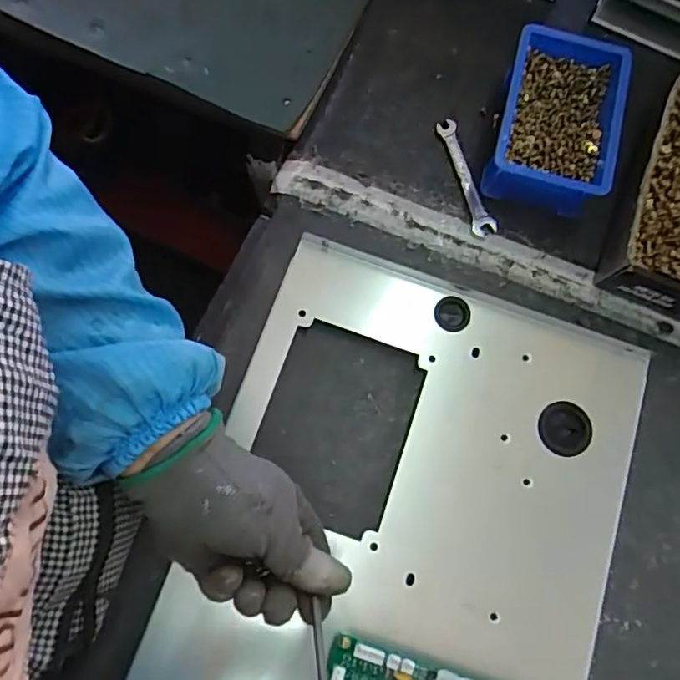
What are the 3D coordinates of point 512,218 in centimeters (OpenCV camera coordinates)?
(16.0, -11.2, 53.0)

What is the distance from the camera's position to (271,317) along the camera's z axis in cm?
46.6

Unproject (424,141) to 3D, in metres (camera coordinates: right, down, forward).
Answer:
(0.080, -0.186, 0.538)

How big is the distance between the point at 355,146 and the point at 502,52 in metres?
0.179

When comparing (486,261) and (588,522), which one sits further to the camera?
(486,261)

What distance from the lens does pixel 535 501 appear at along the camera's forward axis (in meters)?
0.444

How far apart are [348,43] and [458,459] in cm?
40.7

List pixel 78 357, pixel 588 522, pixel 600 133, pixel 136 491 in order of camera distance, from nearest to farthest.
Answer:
pixel 78 357
pixel 136 491
pixel 588 522
pixel 600 133

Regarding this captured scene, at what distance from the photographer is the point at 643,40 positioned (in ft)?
1.966

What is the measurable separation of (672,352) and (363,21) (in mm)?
430

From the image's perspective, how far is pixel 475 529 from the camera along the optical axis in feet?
1.433

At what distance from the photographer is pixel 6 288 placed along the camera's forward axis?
8.08 inches

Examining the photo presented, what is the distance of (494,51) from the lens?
0.562 metres

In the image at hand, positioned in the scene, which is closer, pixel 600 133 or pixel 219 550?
pixel 219 550

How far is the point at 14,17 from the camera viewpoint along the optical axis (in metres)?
0.544

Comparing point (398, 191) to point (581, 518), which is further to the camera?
point (398, 191)

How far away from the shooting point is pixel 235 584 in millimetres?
330

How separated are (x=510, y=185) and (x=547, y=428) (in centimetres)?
21.3

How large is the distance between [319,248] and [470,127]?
0.658 ft

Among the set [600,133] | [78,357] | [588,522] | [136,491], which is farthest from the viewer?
[600,133]

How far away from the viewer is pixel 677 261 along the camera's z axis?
0.501 m

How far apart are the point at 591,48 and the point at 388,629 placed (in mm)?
528

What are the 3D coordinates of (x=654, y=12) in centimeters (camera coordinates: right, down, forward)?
(31.6, -32.9, 57.6)
